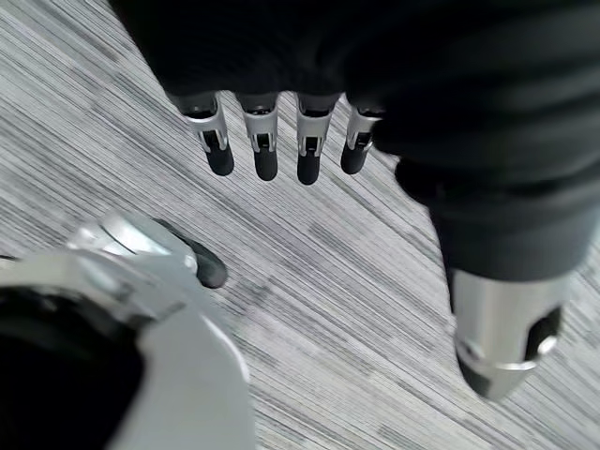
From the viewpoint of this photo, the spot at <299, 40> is 6.1 cm away.
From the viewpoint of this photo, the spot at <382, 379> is 69.2 cm away.
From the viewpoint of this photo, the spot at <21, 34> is 50.4 cm away.
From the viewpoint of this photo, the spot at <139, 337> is 16.1 cm away.
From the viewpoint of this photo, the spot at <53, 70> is 51.8 cm away.
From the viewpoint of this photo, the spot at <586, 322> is 81.4 cm away.
